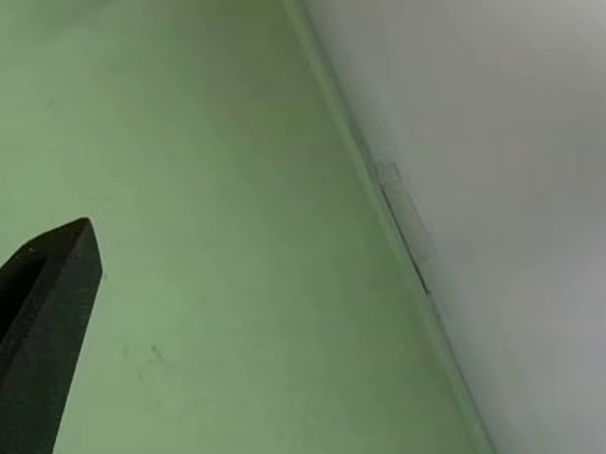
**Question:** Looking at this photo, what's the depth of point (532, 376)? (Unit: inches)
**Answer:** 10in.

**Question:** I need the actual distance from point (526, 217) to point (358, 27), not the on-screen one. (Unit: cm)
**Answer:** 7cm.

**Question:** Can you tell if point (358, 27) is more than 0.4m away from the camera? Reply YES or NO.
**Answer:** NO.

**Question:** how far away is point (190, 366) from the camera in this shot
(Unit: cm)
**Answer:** 31cm.

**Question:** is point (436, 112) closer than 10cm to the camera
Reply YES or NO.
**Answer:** NO.

